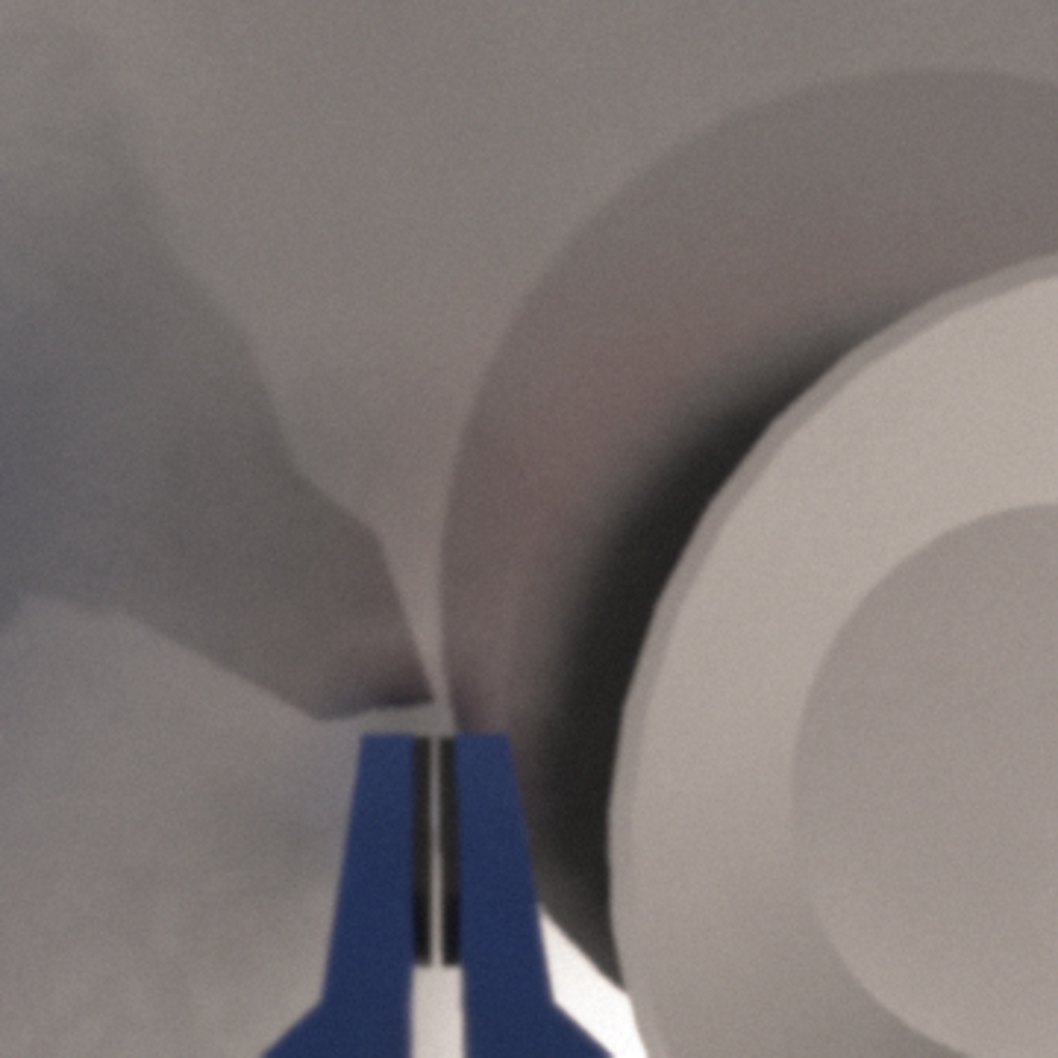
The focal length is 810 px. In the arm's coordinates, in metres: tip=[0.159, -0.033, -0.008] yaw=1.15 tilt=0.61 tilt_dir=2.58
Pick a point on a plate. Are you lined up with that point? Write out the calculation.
Plate: at (1018, 686)
Where the gripper would land, going straight down: (425, 745)
Offset right in the image ≈ 0.095 m
Offset up in the image ≈ 0.008 m
Image right, in the arm's axes = (cos(yaw), sin(yaw)) = (cos(1.15), sin(1.15)) = (0.408, 0.913)
Image up, in the arm's axes = (-sin(yaw), cos(yaw)) = (-0.913, 0.408)
Move = offset right × image right + offset up × image up = 0.095 × (0.408, 0.913) + 0.008 × (-0.913, 0.408) = (0.031, 0.090) m
Goal = tip + move = (0.159, -0.033) + (0.031, 0.090) = (0.190, 0.057) m
Length of the move = √(0.031² + 0.090²) = 0.095 m
Lined up (within 0.02 m)? 0.095 ≥ 0.02, so no
